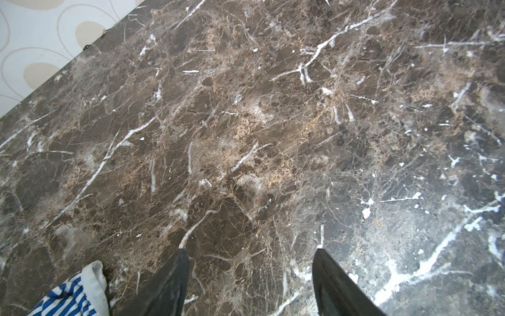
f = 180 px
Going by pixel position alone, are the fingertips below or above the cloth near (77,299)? above
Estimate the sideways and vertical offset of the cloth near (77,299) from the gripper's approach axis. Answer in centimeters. left by 19; down by 13
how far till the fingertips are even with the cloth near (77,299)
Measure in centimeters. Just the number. 4
